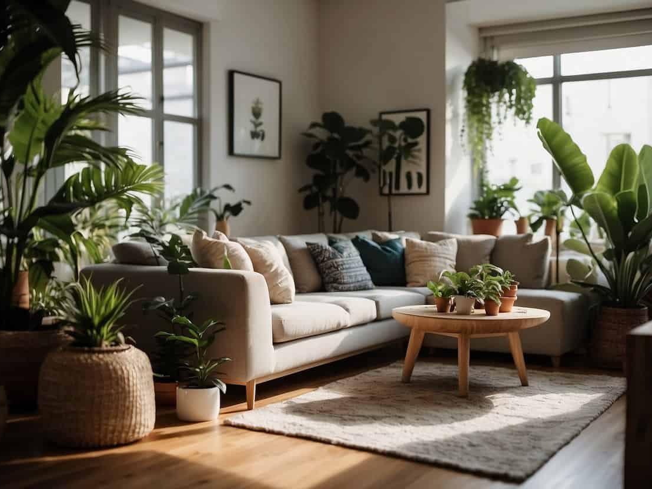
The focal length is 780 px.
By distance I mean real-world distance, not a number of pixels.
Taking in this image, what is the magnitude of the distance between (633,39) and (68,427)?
5367mm

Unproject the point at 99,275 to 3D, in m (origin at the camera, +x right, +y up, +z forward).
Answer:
(-1.26, -0.17, 4.37)

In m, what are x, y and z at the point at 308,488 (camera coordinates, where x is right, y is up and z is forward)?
(-0.06, -0.86, 2.76)

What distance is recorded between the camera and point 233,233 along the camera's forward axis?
6196 millimetres

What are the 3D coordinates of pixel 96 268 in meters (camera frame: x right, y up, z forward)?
(-1.29, -0.14, 4.41)

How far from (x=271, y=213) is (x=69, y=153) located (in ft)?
9.46

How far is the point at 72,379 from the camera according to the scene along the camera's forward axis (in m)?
3.23

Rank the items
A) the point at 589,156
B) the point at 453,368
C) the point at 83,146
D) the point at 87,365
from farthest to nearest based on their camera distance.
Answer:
the point at 589,156 → the point at 453,368 → the point at 83,146 → the point at 87,365

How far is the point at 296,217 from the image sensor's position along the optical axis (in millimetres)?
7056

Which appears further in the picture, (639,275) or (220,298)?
(639,275)

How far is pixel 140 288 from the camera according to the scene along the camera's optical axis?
4.24 m

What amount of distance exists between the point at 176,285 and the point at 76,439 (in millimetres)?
1058

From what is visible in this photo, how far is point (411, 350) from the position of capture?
4528 mm

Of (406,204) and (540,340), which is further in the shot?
(406,204)

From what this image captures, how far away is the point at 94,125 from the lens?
4.62 meters

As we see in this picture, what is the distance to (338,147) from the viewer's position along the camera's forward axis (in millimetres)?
6573

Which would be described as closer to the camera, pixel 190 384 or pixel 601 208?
pixel 190 384

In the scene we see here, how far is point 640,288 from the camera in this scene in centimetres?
521

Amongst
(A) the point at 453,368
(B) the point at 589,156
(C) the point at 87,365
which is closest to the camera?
(C) the point at 87,365

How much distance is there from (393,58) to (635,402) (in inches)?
192

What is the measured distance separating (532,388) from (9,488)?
2817 mm

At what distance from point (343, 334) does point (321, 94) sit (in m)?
3.25

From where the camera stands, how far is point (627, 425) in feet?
8.20
